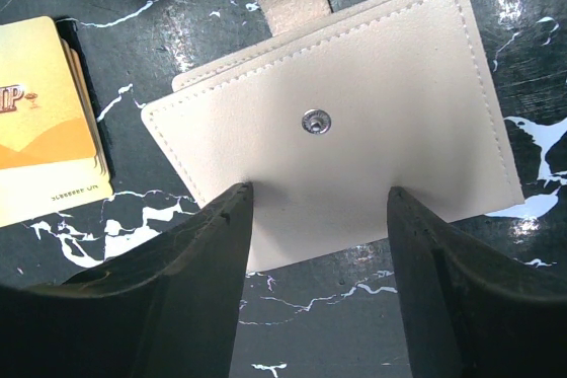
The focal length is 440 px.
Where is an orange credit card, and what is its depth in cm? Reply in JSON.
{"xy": [5, 121], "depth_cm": 17.1}
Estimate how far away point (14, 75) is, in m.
0.164
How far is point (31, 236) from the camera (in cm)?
19.5
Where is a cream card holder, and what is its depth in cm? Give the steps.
Location: (390, 79)
Edge pixels: (142, 121), (479, 33)
Apparent span = √((479 − 142)² + (121 − 33)²) = 348 px
Physical span ≈ 10.8 cm
Distance from the camera = focal length × physical span ÷ apparent span = 440 × 10.8 ÷ 348 = 13.7 cm
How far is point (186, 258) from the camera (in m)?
0.085
